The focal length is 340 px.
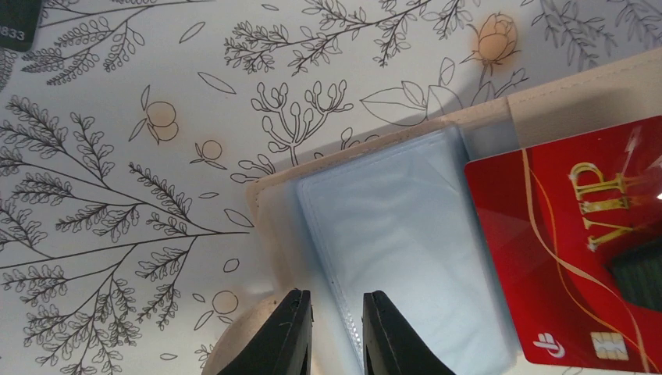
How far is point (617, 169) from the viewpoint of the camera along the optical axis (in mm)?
98

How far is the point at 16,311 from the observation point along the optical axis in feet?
0.366

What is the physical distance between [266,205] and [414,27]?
85 mm

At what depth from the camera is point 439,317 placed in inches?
5.04

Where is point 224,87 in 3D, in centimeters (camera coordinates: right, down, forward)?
(-3.8, -3.4, 11.7)

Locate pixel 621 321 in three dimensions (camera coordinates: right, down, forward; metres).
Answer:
(0.093, 0.044, 0.108)

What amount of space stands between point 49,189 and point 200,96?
0.058 m

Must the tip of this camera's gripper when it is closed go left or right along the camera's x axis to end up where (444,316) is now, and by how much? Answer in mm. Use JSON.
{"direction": "right", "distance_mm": 41}

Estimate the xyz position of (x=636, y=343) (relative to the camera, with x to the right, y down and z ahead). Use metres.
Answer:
(0.098, 0.050, 0.108)

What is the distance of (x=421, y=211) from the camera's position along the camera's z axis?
0.125 metres

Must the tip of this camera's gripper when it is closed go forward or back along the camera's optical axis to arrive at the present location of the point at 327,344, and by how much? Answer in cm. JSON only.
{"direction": "forward", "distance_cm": 2.7}

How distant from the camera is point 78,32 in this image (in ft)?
0.358

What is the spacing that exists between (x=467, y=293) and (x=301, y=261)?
0.065m

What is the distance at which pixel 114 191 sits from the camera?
0.374 ft

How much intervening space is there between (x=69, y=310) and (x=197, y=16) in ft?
0.358

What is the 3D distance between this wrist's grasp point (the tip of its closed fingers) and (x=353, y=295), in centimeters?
2.8

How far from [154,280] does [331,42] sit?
10.5cm

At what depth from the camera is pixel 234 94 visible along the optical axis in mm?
118

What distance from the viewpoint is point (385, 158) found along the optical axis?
122 millimetres

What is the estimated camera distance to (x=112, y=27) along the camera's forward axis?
11.0 cm

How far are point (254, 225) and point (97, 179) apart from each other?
2.14 inches

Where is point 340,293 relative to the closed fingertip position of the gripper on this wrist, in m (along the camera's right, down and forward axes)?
(0.001, 0.004, 0.026)
